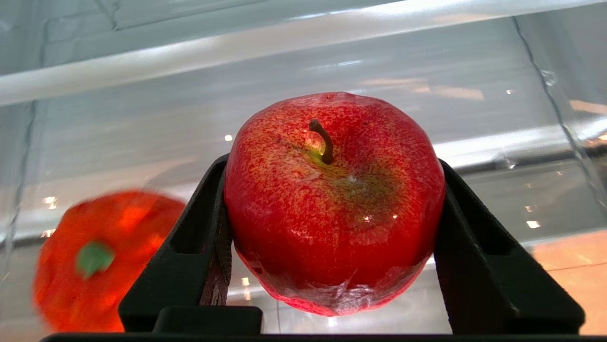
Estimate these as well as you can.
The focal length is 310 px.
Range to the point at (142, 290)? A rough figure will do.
0.07 meters
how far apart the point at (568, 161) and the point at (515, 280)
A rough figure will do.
0.23 meters
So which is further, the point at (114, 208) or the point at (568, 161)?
The point at (568, 161)
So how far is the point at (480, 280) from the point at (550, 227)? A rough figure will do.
0.20 meters
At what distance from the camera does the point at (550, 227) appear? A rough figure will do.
0.22 meters
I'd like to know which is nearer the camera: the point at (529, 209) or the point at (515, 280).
The point at (515, 280)
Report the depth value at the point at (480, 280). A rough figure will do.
0.08 meters
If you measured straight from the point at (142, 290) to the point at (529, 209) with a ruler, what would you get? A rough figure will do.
0.26 meters
